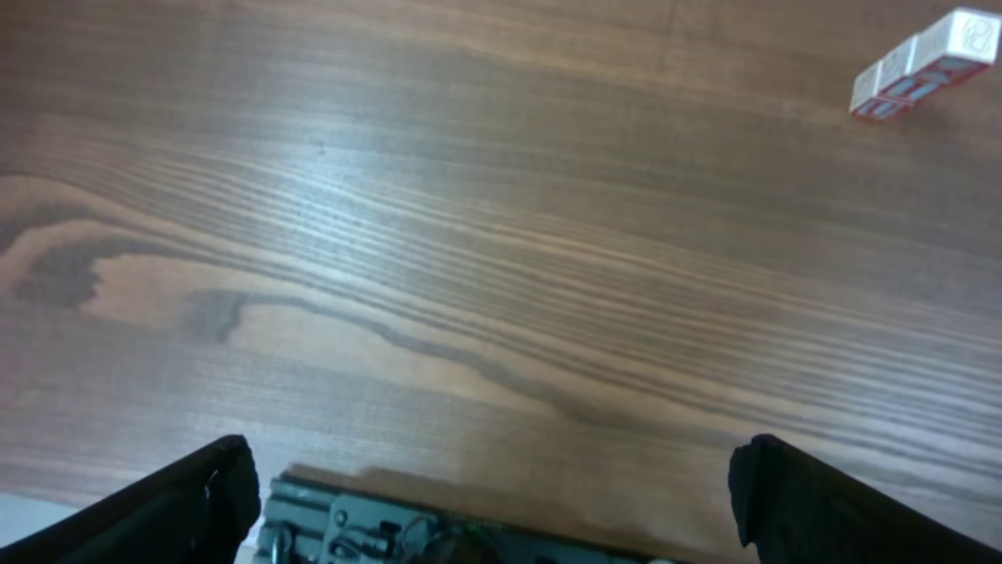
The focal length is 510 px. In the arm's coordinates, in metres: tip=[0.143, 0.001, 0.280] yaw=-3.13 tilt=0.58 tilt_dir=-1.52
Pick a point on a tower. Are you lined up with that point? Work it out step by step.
Tower: pixel (919, 66)
Where the gripper would land: (512, 374)
Error right in the image ≈ 0.274 m
Error up in the image ≈ 0.210 m
Image right, in the arm's axes = (cos(yaw), sin(yaw)) = (cos(-3.13), sin(-3.13)) = (-1.000, -0.012)
Image up, in the arm's axes = (-sin(yaw), cos(yaw)) = (0.012, -1.000)
Move = error right × image right + error up × image up = 0.274 × (-1.000, -0.012) + 0.210 × (0.012, -1.000) = (-0.271, -0.213) m
Target = tip + move = (0.143, 0.001) + (-0.271, -0.213) = (-0.128, -0.212) m
Distance to move = √((-0.271)² + (-0.213)²) = 0.345 m
Lined up (within 0.02 m)? 0.345 ≥ 0.02, so no
